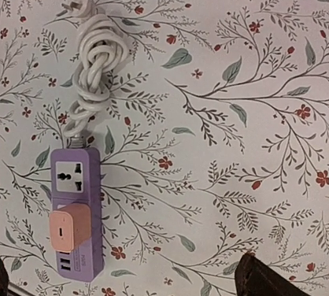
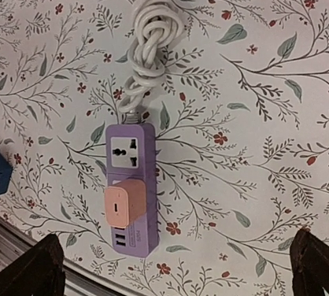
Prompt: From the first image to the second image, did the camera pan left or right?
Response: Left

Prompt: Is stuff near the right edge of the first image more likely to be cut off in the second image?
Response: Yes

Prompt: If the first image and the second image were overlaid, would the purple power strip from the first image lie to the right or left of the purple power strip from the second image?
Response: Left

